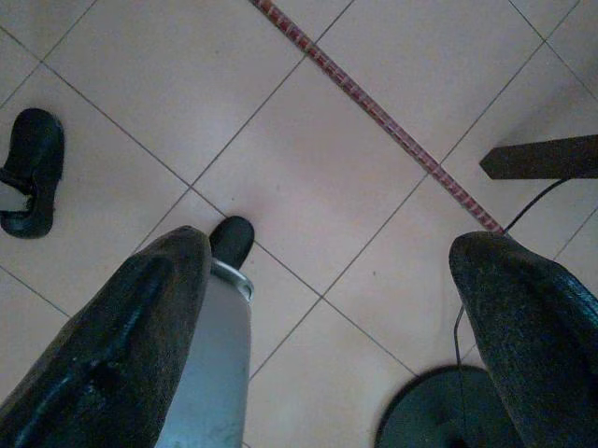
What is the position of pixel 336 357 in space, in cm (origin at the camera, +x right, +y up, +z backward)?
(6.8, -24.9, -68.5)

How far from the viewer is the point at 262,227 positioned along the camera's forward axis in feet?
2.102

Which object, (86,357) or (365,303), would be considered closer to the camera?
(86,357)

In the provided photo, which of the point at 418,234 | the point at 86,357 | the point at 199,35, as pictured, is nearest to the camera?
the point at 86,357

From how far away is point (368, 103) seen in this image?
0.634 m

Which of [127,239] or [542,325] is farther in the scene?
[127,239]

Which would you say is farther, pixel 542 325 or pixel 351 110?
pixel 351 110

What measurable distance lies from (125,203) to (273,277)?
0.888 feet

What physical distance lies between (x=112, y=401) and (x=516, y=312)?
0.072m

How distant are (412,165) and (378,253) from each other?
16.5 cm

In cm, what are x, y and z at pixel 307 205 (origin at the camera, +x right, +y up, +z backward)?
(1.5, 2.4, -64.5)

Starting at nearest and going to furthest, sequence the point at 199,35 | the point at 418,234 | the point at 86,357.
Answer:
the point at 86,357 < the point at 199,35 < the point at 418,234

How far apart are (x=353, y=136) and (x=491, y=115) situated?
25.5cm

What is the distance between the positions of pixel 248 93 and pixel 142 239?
11.52 inches

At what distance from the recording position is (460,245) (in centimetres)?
9.7

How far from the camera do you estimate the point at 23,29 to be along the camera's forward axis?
0.562m

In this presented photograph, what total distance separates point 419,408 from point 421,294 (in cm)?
21.3

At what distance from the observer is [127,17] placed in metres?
0.575

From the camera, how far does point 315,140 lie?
63.1 centimetres

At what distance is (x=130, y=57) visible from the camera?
58.2 centimetres

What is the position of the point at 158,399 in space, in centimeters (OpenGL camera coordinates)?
(-2.6, -3.3, -7.0)

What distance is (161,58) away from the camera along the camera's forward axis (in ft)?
1.927

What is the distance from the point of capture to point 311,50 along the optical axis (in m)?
0.612
